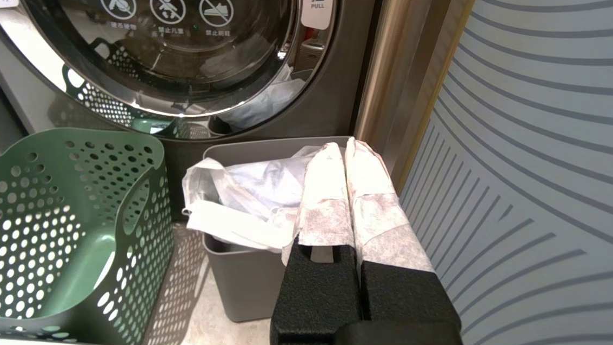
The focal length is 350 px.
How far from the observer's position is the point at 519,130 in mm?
205

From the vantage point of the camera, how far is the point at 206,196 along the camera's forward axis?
61.6 cm

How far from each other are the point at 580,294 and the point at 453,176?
0.107m

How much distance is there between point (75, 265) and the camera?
2.663 feet

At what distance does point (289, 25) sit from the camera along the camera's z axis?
22.79 inches

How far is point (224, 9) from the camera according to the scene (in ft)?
1.826

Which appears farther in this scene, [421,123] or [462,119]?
[421,123]

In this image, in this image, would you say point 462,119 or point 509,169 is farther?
point 462,119

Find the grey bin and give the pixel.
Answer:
[248, 278]

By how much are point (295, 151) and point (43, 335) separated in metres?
0.510

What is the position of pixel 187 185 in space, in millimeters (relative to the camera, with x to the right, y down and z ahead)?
(-203, 22, 599)

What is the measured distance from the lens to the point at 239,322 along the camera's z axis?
755 millimetres

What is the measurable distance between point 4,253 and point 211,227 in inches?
16.39

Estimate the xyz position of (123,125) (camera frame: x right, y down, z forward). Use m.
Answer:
(-0.358, -0.092, 0.684)

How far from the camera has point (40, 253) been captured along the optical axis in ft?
2.390

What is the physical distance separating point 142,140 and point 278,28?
0.356m

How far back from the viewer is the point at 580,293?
7.56 inches

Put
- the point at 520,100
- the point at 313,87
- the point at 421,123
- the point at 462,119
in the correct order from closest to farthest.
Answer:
the point at 520,100 < the point at 462,119 < the point at 421,123 < the point at 313,87
